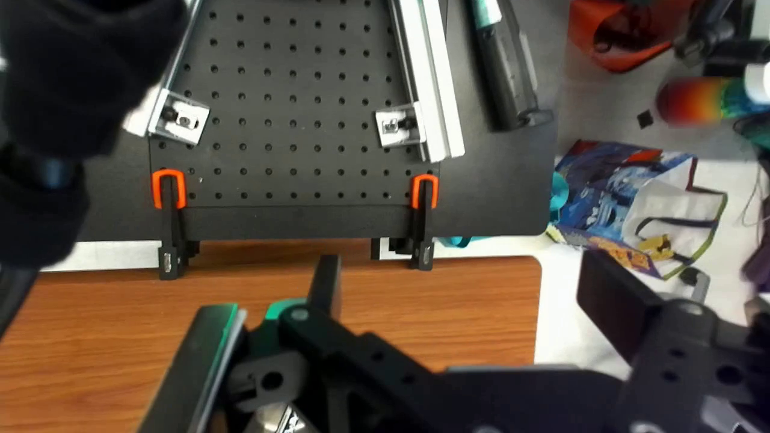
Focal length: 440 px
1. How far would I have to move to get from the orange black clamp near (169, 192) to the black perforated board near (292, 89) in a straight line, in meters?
About 0.16 meters
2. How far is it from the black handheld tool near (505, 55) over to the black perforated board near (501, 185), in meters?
About 0.15 meters
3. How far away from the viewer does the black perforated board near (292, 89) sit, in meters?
About 0.44 meters
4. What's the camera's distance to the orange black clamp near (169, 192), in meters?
About 0.43 meters
